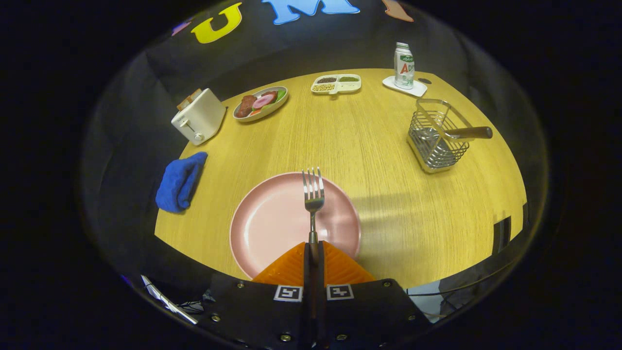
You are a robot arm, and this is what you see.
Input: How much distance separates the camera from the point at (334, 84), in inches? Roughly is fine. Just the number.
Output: 16
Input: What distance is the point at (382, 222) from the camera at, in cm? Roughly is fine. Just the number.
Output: 20
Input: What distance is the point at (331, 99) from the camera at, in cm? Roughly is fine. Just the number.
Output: 39
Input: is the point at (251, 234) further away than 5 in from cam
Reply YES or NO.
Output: YES
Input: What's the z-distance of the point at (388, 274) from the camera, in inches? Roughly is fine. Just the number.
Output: 6
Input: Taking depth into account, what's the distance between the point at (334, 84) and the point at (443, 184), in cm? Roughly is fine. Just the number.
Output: 45
